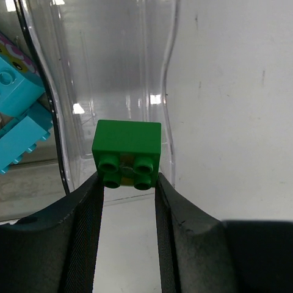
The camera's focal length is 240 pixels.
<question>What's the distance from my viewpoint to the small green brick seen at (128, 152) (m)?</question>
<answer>0.11</answer>
